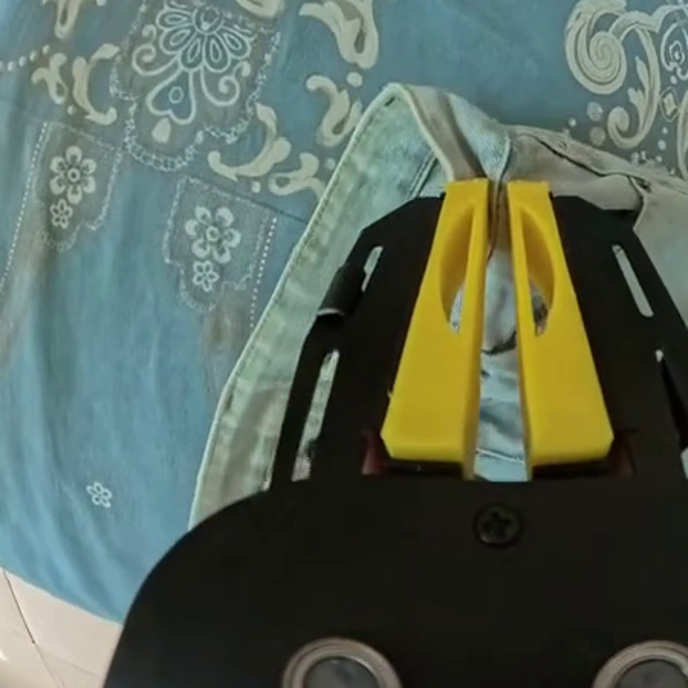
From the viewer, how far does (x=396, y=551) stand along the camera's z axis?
0.057m

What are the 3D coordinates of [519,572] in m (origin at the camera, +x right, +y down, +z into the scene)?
(0.019, 0.031, 0.051)

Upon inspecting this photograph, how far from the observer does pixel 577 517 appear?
5.2 cm

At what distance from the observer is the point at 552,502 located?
0.178ft

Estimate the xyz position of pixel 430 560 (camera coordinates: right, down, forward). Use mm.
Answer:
(9, 29, 55)

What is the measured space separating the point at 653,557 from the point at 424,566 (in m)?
0.030

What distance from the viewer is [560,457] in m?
0.064

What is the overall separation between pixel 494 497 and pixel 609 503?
0.016 meters

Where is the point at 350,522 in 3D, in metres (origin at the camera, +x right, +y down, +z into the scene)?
(0.000, 0.025, 0.061)

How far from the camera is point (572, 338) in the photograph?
73mm

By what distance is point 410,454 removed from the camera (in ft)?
0.236

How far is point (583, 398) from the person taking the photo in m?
0.066

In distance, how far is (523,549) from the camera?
0.171ft

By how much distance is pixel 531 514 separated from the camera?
0.178 ft
